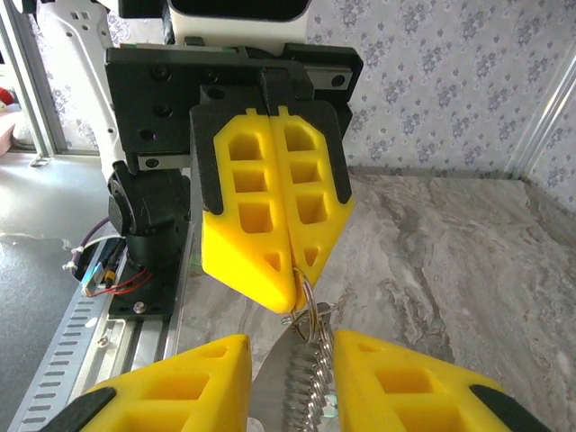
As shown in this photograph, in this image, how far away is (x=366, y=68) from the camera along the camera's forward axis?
665mm

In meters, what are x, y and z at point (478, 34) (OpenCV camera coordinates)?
(0.354, -0.340, 0.651)

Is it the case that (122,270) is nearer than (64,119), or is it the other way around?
(122,270)

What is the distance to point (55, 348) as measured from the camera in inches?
14.29

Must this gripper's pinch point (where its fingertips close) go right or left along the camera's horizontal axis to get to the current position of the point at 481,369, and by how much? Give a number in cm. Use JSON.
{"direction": "right", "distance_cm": 21.6}

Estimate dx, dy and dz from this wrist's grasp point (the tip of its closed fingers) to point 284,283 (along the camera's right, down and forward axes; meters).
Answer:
(-0.002, -0.015, 0.012)

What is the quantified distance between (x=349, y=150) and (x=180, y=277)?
18.56 inches

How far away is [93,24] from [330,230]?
40.3 cm

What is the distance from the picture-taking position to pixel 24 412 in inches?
12.30

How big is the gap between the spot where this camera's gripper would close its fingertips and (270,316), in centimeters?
34.3

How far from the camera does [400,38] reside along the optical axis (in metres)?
0.639

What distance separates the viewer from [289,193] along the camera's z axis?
0.114 metres

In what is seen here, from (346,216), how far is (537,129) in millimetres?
866

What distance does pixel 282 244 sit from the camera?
0.108m

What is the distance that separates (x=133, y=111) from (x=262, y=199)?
62mm

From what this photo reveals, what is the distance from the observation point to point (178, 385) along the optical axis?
0.073 m

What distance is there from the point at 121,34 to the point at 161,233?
0.361 m

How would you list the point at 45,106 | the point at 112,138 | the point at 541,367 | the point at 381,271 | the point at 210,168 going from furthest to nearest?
the point at 45,106, the point at 381,271, the point at 541,367, the point at 112,138, the point at 210,168

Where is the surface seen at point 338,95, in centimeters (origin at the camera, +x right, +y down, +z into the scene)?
(2.3, -5.6, 16.3)

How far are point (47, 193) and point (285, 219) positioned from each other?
1.984ft

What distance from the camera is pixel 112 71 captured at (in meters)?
0.114

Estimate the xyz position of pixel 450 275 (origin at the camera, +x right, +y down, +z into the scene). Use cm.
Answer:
(23.7, 8.7, 51.3)

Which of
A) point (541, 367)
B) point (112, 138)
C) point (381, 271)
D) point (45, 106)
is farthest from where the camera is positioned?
point (45, 106)

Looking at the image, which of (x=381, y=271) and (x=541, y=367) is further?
(x=381, y=271)

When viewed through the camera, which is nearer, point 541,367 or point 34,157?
point 541,367

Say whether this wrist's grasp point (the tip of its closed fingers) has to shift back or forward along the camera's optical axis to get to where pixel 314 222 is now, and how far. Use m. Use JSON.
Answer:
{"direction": "forward", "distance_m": 0.020}

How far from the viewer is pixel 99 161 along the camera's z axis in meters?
0.666
